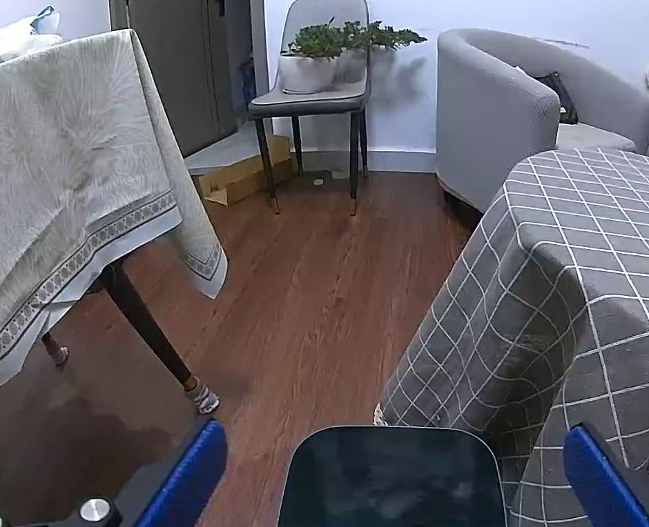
The point at column 189, row 150 and the point at column 643, row 404: which is further from the camera? Reply in plain English.
=> That's the point at column 189, row 150.
The point at column 488, row 62 and the point at column 277, row 99: which is further from the camera? Reply in plain English.
=> That's the point at column 277, row 99.
The point at column 625, row 143 and the point at column 94, row 25: which is further from the camera? Reply in plain English.
=> That's the point at column 94, row 25.
